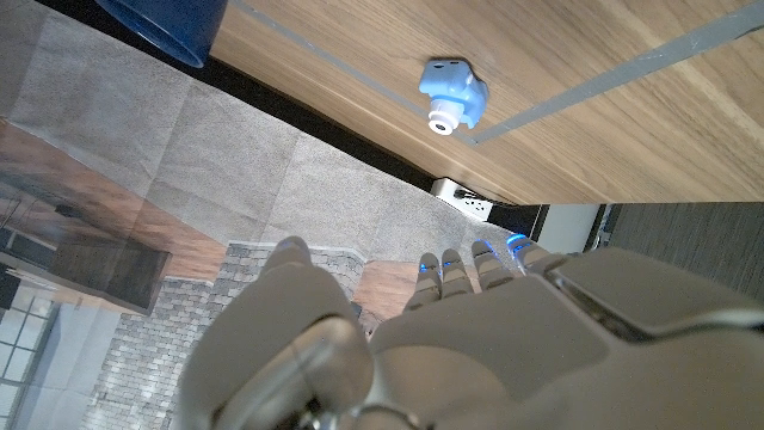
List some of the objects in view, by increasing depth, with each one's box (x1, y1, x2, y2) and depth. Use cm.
dark blue bin: [96, 0, 227, 68]; 22.9 cm
white power strip: [431, 178, 493, 222]; 62.2 cm

